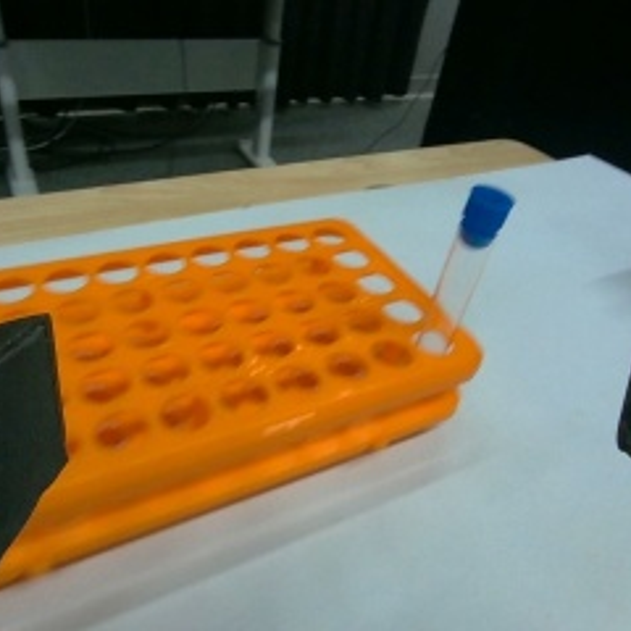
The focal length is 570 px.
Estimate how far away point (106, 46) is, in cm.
153.4
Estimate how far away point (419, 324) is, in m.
0.251
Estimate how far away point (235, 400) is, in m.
0.211
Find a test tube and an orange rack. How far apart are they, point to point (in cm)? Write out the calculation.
Test tube: pixel (490, 203), depth ≈ 20.3 cm
Orange rack: pixel (245, 369), depth ≈ 22.1 cm
Gap across the image ≈ 10.7 cm
Depth gap = 22.1 − 20.3 = 1.8 cm
Total distance = √(gap across the image² + depth gap²) = √(10.7² + 1.8²) = 10.9 cm
